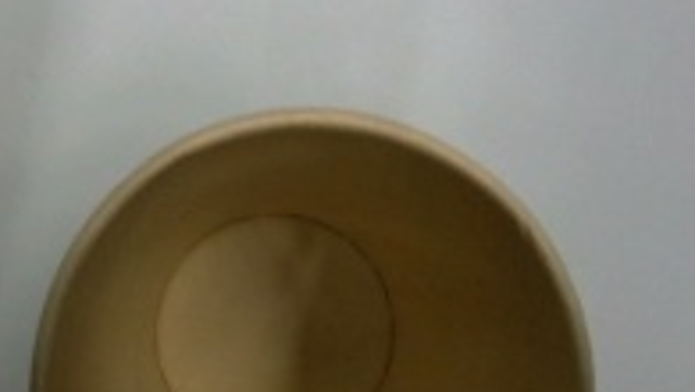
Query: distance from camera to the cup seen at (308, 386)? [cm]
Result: ~17.5 cm
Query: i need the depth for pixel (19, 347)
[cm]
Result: ~16.8 cm
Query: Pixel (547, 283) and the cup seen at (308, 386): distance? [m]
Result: ~0.085 m
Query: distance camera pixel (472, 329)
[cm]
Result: ~13.7 cm
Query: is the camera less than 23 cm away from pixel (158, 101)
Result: Yes
